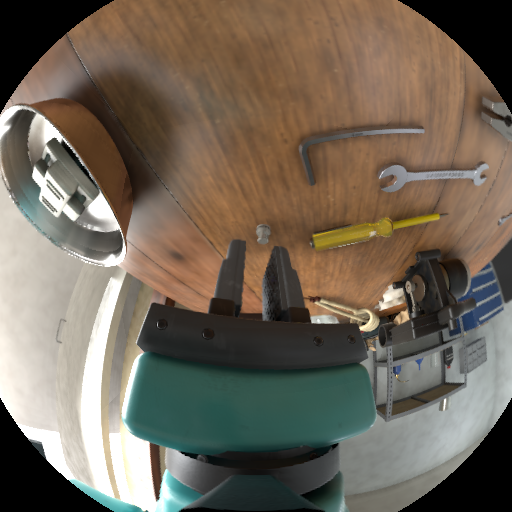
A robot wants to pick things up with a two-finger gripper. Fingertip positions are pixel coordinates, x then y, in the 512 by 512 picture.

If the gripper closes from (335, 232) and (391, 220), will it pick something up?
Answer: No

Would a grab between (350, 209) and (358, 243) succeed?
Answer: Yes

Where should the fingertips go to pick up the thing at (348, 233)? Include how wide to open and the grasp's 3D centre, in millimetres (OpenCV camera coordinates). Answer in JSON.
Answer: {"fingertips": [[362, 204], [365, 243]], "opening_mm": 47, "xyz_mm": [81, -22, 113]}

